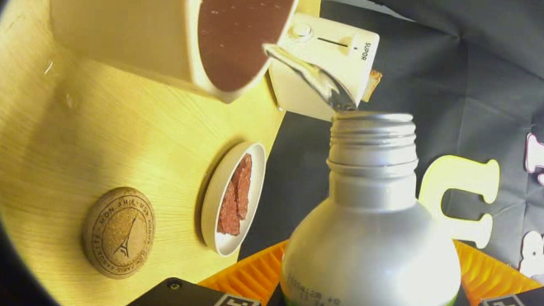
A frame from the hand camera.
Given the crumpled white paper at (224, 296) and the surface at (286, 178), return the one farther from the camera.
Not in this picture.

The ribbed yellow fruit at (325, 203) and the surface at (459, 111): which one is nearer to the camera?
Not in the image.

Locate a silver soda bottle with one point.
(371, 253)

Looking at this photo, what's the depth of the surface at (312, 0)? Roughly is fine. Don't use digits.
Forty-six centimetres.

